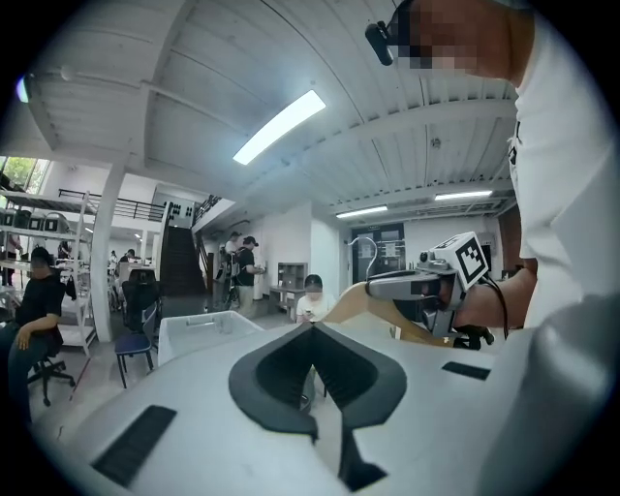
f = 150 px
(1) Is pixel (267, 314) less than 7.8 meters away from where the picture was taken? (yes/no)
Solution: yes
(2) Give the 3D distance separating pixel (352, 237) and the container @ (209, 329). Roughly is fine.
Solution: 4.9 meters
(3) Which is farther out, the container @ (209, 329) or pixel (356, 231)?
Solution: pixel (356, 231)
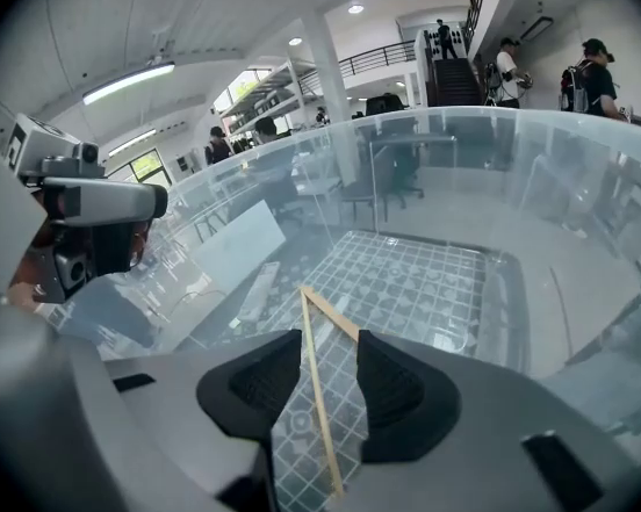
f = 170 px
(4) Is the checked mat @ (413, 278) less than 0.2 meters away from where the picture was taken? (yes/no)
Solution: no
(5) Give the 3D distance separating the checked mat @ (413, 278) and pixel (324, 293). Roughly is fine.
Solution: 0.2 meters
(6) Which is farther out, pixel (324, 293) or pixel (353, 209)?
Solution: pixel (353, 209)
